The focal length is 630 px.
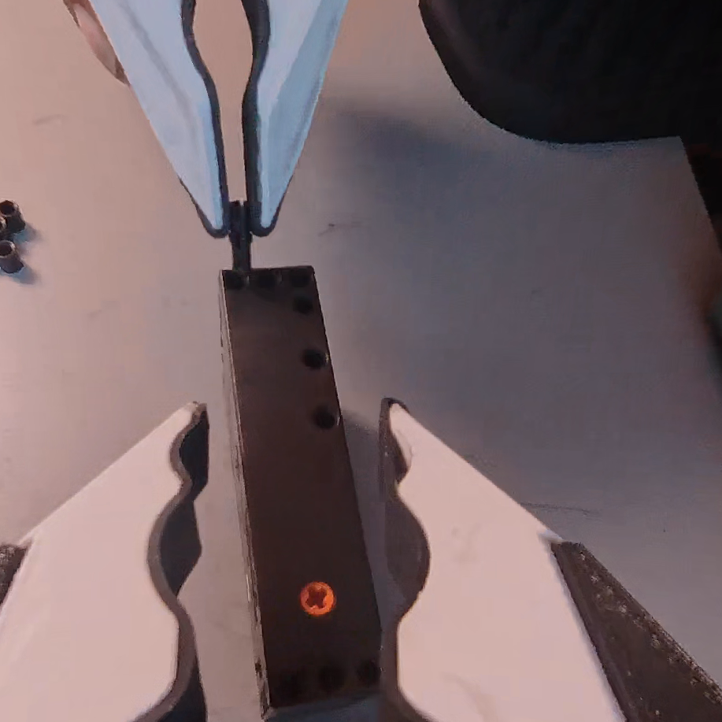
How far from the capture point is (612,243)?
275 millimetres

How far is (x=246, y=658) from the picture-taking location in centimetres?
16.1

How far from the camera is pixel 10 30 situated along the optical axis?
0.928 feet

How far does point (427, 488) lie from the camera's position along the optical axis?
4.23 inches

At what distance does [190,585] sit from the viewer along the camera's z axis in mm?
170

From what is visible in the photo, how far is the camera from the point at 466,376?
0.228 m

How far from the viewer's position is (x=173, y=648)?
0.070m

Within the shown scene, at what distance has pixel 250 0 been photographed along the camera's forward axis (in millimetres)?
147
